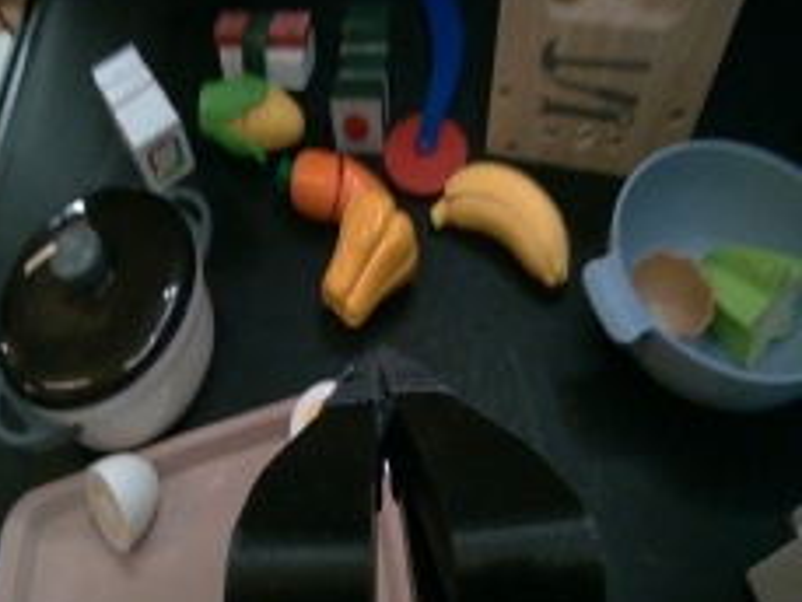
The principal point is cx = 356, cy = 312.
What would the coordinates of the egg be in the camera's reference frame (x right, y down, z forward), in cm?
(-11.8, 7.1, 27.8)
